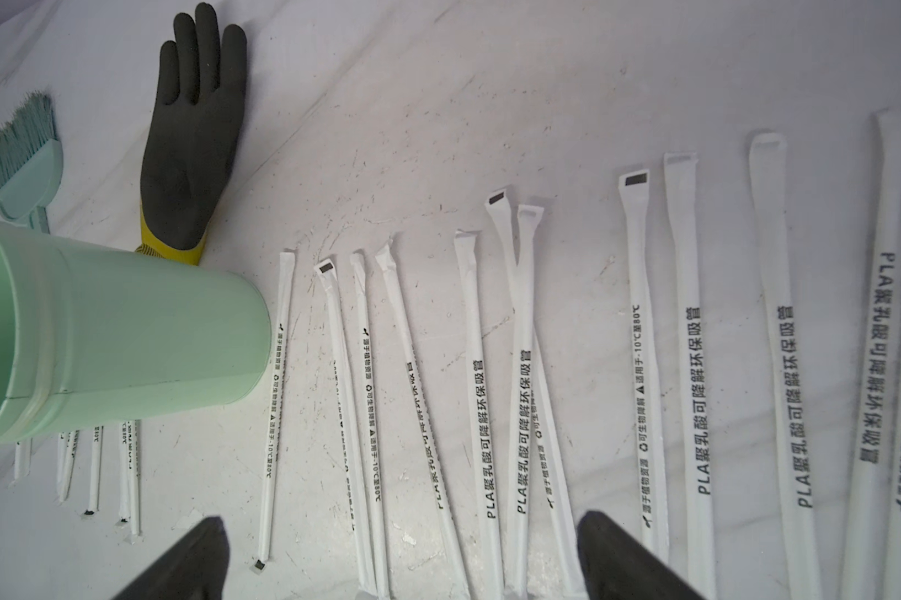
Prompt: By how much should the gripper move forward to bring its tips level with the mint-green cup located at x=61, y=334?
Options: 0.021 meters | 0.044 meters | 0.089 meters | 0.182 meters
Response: 0.089 meters

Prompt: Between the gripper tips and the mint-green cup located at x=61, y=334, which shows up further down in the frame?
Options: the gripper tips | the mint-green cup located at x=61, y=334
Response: the gripper tips

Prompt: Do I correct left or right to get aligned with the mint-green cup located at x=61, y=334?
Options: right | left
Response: left

